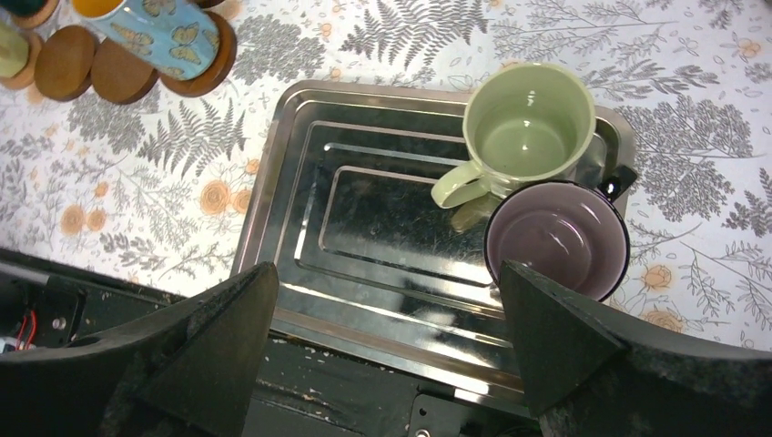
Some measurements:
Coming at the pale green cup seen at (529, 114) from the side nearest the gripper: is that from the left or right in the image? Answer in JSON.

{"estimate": "left"}

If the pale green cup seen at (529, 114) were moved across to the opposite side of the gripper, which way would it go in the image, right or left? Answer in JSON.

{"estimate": "left"}

